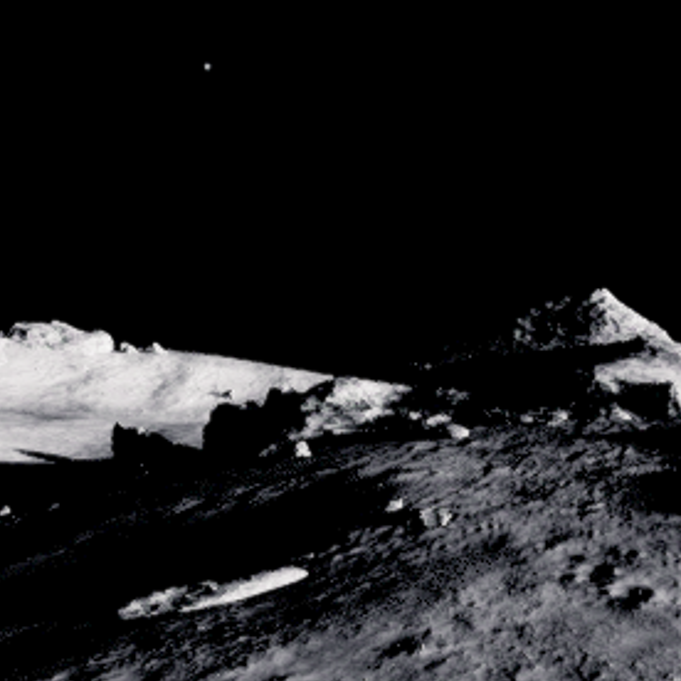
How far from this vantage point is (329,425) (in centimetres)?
3292

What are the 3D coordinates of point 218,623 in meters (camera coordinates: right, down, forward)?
(-1.74, 4.17, 11.59)

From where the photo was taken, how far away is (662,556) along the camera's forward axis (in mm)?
13707

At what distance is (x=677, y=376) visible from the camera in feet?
110

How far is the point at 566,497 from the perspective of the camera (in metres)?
18.7

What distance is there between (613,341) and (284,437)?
20878 millimetres

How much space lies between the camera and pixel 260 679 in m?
9.14

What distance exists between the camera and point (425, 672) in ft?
29.8

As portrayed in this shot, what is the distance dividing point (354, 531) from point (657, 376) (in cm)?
2185

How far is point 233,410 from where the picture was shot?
37.9m

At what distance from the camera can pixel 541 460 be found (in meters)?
23.6

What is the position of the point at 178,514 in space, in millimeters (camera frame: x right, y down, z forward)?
(-4047, 4695, 21461)

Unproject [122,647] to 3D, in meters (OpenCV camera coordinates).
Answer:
(-2.77, 4.04, 10.50)

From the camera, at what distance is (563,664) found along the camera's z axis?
29.6ft
